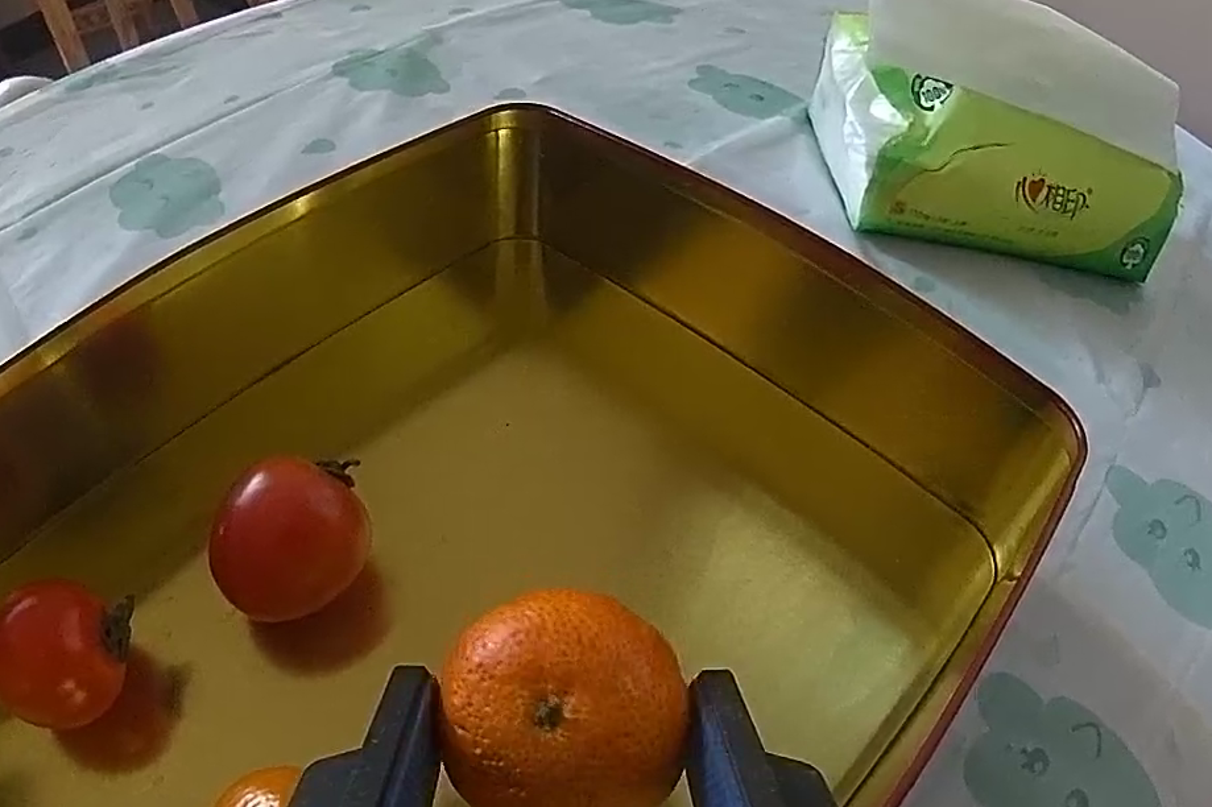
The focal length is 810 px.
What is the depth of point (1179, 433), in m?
0.211
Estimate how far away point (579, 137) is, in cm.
20.5
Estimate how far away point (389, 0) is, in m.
0.399
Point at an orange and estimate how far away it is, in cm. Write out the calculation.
Position in the image: (565, 695)
Endpoints: (441, 716), (686, 716)
Apparent size = 686 - 441 = 245 px
Physical size: about 3.4 cm
Depth = focal length * physical size / apparent size = 810 * 3.4 / 245 = 11.2 cm
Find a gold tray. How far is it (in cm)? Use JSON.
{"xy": [579, 363], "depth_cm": 21.6}
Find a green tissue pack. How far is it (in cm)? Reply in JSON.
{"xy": [975, 118], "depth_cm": 22.5}
